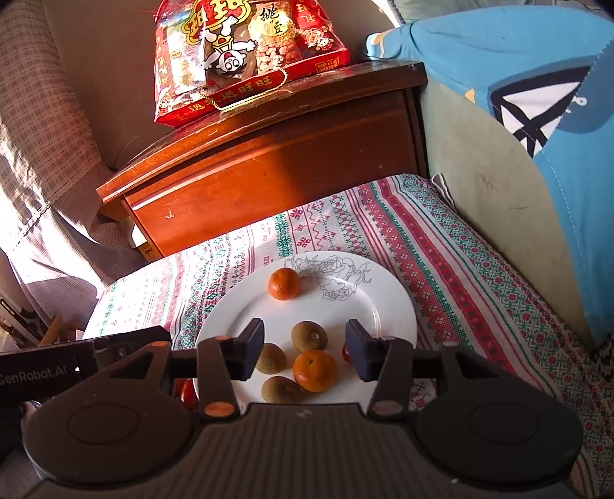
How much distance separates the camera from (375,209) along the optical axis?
1.166 feet

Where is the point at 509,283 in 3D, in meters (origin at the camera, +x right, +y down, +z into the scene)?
(0.178, 0.022, 0.200)

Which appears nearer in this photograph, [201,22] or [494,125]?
[494,125]

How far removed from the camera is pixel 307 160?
36.5 cm

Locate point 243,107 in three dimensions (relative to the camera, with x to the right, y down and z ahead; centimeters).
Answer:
(-8.0, -20.2, 34.2)

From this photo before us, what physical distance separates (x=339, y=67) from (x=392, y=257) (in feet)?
1.324

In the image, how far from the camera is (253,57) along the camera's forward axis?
0.419 meters

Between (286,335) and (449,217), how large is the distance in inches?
8.53

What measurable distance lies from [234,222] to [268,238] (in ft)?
0.218

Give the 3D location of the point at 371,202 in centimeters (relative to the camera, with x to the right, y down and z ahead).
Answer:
(9.3, -7.6, 37.4)

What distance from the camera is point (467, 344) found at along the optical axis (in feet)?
0.624

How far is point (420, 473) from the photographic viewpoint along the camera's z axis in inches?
1.43

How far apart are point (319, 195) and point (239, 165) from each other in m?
0.119

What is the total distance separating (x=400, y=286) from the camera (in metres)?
0.242

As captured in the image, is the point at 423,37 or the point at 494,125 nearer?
the point at 494,125

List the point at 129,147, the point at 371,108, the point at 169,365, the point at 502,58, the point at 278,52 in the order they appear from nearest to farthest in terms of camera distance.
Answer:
the point at 169,365, the point at 502,58, the point at 371,108, the point at 278,52, the point at 129,147

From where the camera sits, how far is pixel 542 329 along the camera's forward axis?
0.514 ft

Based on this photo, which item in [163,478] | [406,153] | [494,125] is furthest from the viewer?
[406,153]

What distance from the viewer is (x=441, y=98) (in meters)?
0.262

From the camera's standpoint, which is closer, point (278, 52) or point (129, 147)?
point (278, 52)

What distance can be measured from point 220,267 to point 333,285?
0.544 feet

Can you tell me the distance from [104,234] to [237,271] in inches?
15.89

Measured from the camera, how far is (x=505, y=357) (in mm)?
166
